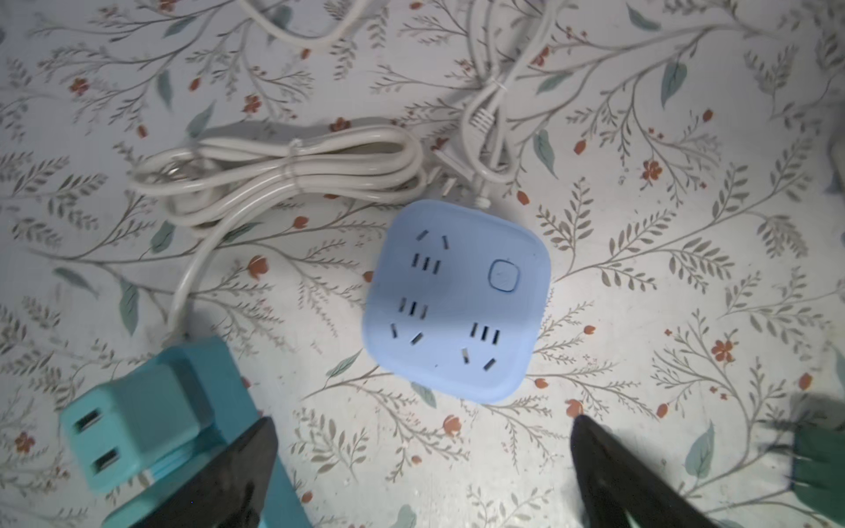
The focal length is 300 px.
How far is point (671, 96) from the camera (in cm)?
19.9
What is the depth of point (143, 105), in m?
0.226
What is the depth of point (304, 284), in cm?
20.5
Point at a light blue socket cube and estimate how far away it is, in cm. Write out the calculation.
Location: (457, 298)
Edge pixels: (374, 274), (540, 326)
Apparent size = √((540 - 374)² + (326 - 274)²) = 174 px
Real size ≈ 9.8 cm
Depth = focal length · real size / apparent size = 300 · 9.8 / 174 = 16.9 cm
